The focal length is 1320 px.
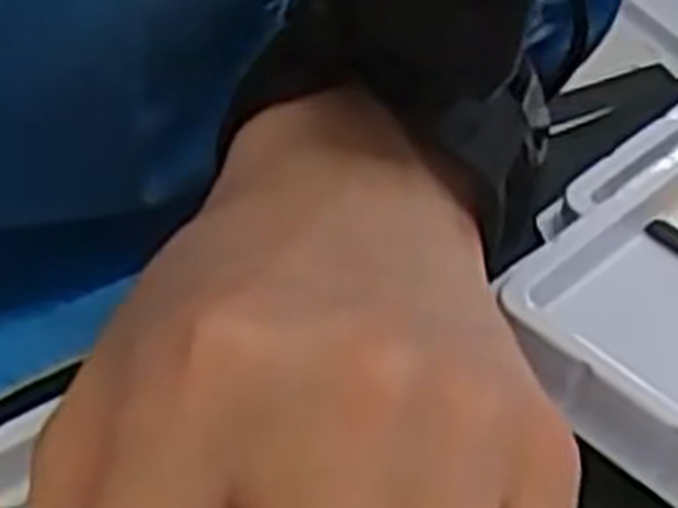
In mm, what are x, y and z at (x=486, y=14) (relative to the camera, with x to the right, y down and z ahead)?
(26, -42, 232)

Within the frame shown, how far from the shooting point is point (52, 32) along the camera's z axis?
27.7 centimetres

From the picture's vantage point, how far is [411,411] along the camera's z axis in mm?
192

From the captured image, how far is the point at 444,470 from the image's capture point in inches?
7.64

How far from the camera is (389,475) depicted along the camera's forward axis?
0.188 m

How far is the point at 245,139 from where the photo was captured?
274mm

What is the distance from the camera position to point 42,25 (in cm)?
27.5

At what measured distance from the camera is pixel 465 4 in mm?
233

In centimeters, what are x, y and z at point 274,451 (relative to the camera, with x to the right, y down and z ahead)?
(-0.9, 2.8, 18.9)

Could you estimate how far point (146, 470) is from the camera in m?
0.189

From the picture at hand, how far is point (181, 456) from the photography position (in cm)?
18.8

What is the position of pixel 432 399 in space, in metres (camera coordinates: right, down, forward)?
(0.014, 0.022, 0.195)
